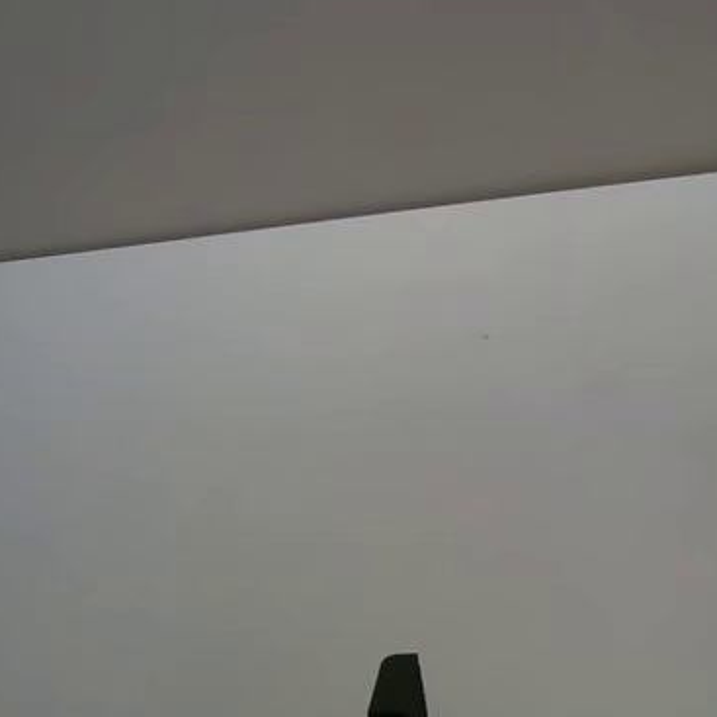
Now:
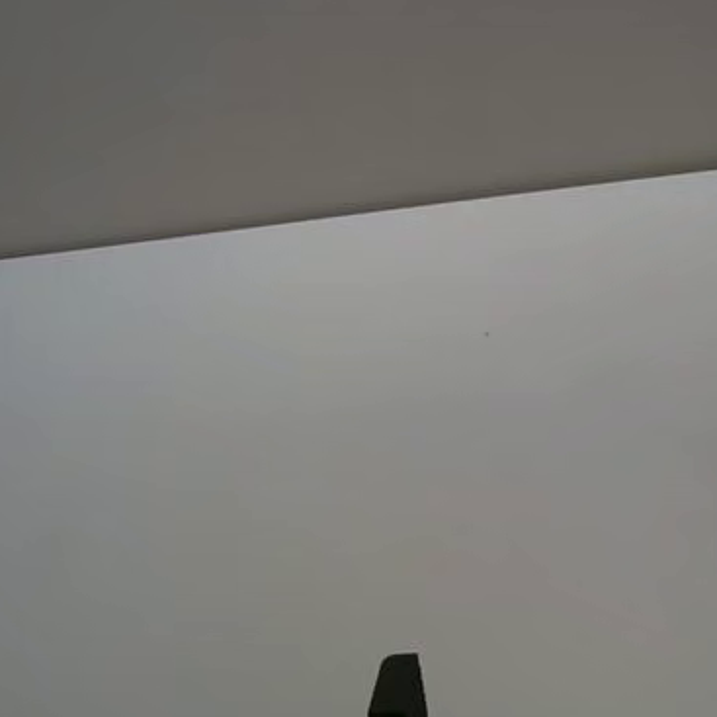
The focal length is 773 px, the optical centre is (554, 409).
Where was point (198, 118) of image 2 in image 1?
[197, 120]
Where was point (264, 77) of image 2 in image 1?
[263, 79]
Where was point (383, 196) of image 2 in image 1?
[382, 198]
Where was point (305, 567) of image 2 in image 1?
[304, 568]
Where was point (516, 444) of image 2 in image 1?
[515, 445]
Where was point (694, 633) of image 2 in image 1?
[694, 634]
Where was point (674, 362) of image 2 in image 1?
[674, 363]
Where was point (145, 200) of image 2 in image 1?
[144, 202]
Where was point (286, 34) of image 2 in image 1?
[285, 36]
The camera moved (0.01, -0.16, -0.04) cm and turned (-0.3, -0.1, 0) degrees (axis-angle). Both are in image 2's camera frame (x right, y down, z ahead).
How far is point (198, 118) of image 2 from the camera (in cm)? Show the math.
Same point in image 1: (197, 120)
Lens distortion: small
Without the rotation = (197, 120) rotated by (0.3, 0.1, 0) degrees = (198, 116)
Disparity in y = 116 - 118 = -2 px, too small to triangulate
Depth ≈ 43.8 cm
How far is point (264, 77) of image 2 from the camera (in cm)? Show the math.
Same point in image 1: (263, 79)
Lens distortion: small
Without the rotation = (263, 79) rotated by (0.3, 0.1, 0) degrees = (264, 74)
Disparity in y = 74 - 77 = -3 px, too small to triangulate
Depth ≈ 42.5 cm
